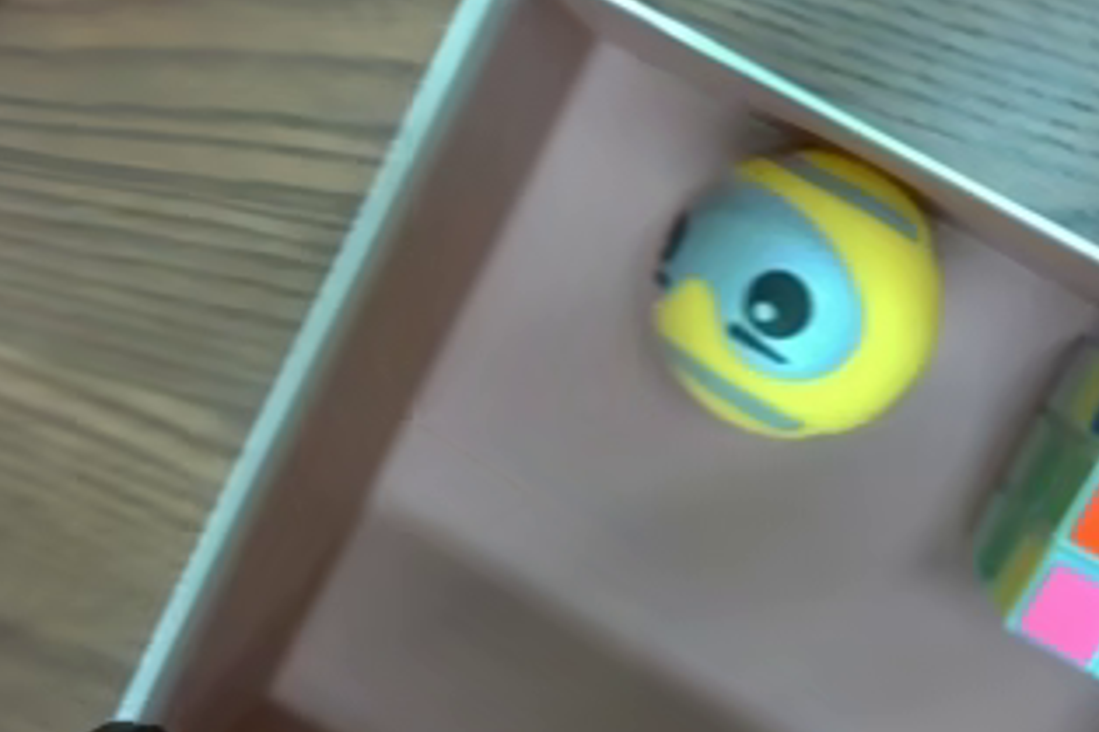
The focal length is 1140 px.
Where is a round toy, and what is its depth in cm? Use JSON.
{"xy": [796, 313], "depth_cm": 20.8}
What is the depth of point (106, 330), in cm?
29.1
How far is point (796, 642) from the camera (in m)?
0.28
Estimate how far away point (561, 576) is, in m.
0.28
